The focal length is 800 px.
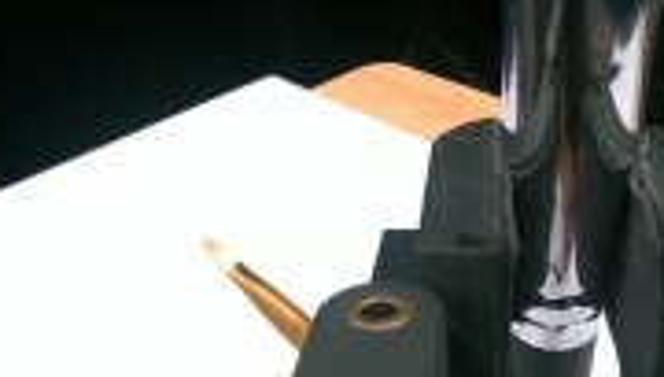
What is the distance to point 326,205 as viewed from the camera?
0.425 meters

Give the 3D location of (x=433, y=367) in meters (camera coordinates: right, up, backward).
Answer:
(0.008, -0.014, -0.064)

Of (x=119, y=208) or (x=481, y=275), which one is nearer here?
(x=481, y=275)

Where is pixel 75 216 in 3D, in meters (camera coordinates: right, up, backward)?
(-0.129, -0.014, -0.451)

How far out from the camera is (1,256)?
42.7cm

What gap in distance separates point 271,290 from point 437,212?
110 mm

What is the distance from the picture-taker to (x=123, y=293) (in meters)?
0.386

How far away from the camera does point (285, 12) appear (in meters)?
1.384

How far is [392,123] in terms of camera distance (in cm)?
52.5

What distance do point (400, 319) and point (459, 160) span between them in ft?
0.098

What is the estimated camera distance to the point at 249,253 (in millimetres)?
399

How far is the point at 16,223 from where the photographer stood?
1.483 feet

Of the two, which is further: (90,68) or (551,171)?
(90,68)

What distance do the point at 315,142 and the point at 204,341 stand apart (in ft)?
0.549

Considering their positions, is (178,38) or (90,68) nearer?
(90,68)

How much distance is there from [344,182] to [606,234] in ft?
1.151

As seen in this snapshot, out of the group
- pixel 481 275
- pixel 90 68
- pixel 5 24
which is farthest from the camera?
pixel 90 68

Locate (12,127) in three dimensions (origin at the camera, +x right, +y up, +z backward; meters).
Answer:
(-0.398, 0.079, -1.127)

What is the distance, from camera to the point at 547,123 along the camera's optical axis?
8.5 cm

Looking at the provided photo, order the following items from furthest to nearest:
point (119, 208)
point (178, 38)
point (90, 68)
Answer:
point (178, 38) > point (90, 68) > point (119, 208)

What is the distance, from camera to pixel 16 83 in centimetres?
111.3

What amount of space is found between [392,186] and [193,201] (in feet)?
0.344

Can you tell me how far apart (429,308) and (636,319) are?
0.027m
